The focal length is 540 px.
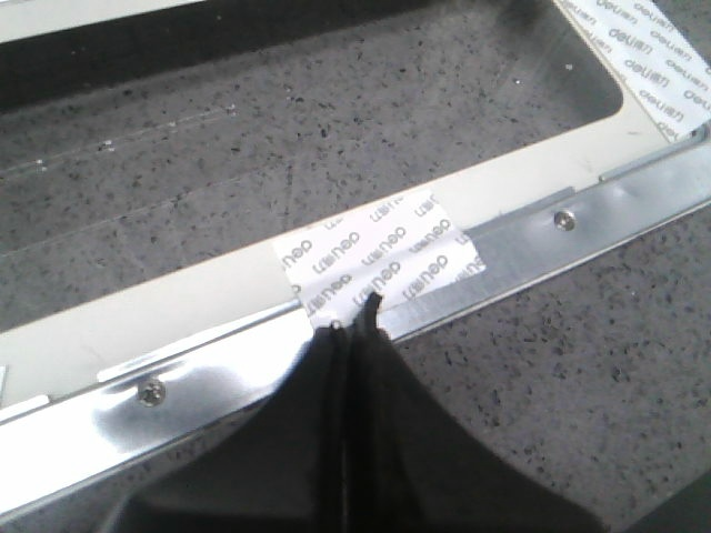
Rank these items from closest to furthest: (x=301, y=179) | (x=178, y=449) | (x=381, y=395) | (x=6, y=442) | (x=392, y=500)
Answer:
(x=392, y=500)
(x=381, y=395)
(x=6, y=442)
(x=178, y=449)
(x=301, y=179)

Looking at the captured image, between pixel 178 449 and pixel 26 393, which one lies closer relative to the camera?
pixel 26 393

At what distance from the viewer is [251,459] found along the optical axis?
0.067m

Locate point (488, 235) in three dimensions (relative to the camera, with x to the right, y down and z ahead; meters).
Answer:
(0.038, -0.002, 0.156)

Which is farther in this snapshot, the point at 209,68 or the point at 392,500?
the point at 209,68

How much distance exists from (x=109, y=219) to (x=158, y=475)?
0.083 metres

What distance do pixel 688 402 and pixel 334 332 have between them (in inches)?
5.02

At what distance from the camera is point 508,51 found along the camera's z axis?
0.239 meters

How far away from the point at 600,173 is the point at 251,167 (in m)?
0.117

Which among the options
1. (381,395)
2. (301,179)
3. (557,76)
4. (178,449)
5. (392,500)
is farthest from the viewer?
(557,76)

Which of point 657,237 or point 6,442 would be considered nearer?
point 6,442

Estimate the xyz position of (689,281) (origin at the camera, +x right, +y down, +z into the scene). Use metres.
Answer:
(0.119, 0.014, 0.197)

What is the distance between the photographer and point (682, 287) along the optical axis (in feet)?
0.640

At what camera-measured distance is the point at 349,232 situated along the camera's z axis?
0.493 ft

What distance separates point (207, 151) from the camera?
197mm

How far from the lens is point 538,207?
0.534 feet

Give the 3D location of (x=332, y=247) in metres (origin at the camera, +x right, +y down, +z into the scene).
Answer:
(-0.006, 0.001, 0.147)

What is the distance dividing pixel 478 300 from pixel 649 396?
0.246 feet

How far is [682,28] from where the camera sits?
0.262 m

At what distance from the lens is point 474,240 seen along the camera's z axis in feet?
0.508

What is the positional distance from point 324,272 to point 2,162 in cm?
12.4

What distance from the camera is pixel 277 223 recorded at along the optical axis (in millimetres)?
187

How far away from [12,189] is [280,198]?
0.286 feet
